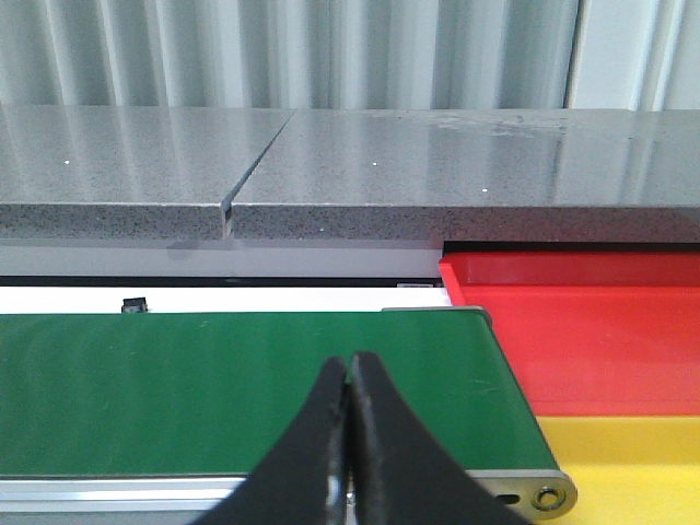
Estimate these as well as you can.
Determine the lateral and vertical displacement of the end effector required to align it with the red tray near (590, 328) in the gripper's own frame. Move 21.5 centimeters right and 16.9 centimeters down.
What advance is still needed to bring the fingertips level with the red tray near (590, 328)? Around 34.0 centimeters forward.
